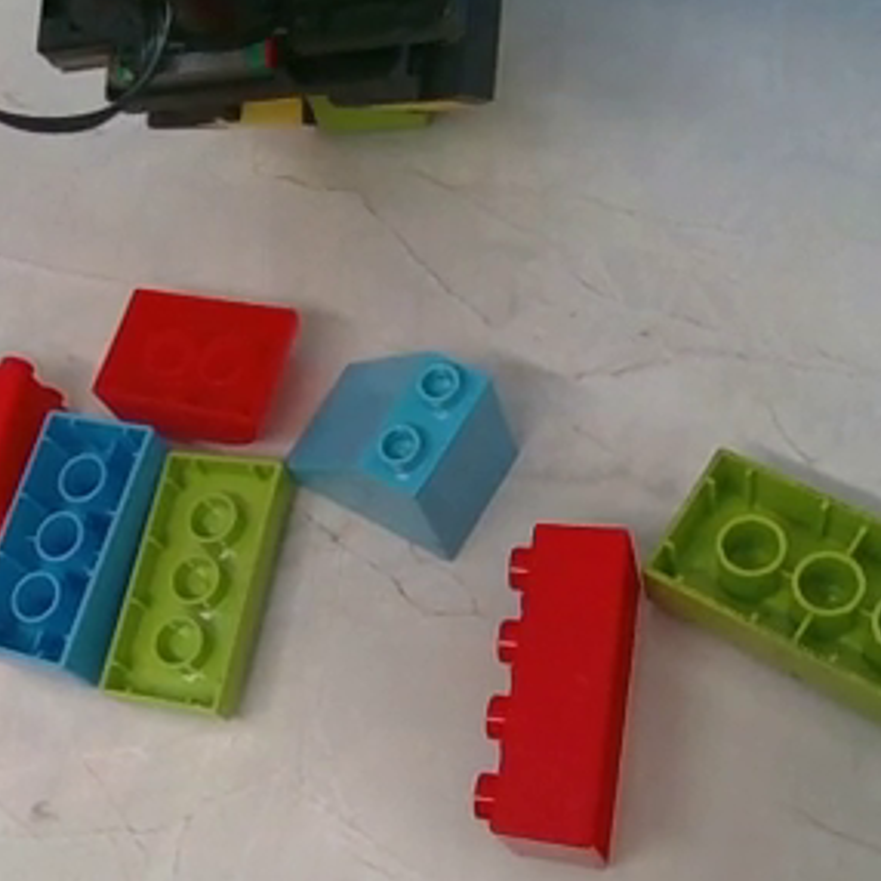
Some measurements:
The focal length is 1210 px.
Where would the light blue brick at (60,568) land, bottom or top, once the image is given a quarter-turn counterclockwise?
Bottom.

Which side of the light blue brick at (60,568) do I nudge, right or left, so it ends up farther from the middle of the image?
Right.

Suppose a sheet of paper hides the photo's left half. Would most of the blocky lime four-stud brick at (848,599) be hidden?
No.

